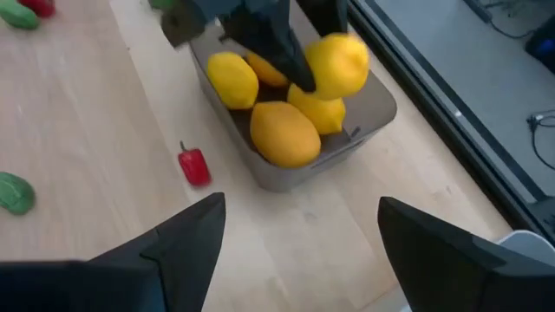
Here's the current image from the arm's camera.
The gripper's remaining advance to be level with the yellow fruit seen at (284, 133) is 0.145 m.
